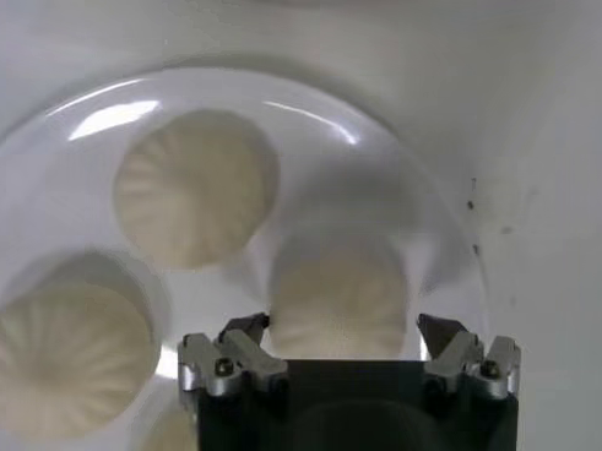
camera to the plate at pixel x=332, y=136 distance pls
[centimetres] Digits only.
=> 24.2
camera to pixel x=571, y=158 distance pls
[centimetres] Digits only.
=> 27.1
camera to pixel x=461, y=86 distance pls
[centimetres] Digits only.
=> 26.6
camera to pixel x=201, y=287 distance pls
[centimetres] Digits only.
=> 24.2
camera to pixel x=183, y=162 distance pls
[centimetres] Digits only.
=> 23.1
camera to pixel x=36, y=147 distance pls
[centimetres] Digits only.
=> 22.1
